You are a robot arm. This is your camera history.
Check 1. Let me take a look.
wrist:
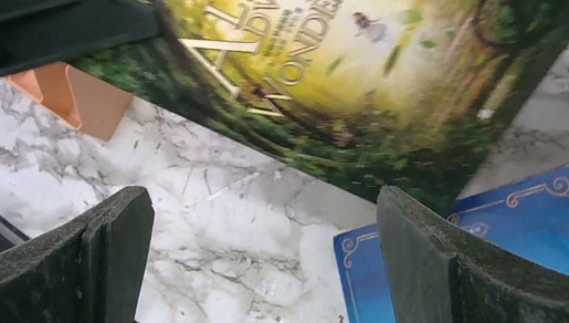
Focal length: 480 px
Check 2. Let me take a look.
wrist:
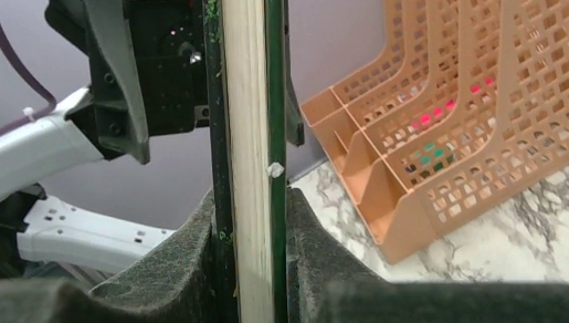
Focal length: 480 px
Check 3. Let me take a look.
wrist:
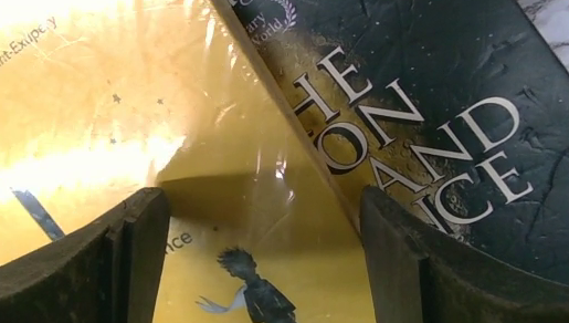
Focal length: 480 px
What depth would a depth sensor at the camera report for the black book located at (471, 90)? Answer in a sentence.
It's roughly 13.2 cm from the lens.
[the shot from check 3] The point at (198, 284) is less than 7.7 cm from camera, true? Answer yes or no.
No
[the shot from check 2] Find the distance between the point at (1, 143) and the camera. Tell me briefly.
Looks like 45.9 cm.
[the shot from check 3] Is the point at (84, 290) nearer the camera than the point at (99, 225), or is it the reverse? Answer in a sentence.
The point at (84, 290) is nearer the lens.
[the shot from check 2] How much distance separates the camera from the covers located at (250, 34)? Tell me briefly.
8.7 cm from the camera.
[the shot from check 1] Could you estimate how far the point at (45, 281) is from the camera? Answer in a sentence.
The point at (45, 281) sits about 8.4 cm away.
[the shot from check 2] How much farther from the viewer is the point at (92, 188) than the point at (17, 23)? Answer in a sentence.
The gap is 15.2 cm.
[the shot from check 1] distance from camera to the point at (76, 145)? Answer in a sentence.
The point at (76, 145) sits about 54.8 cm away.
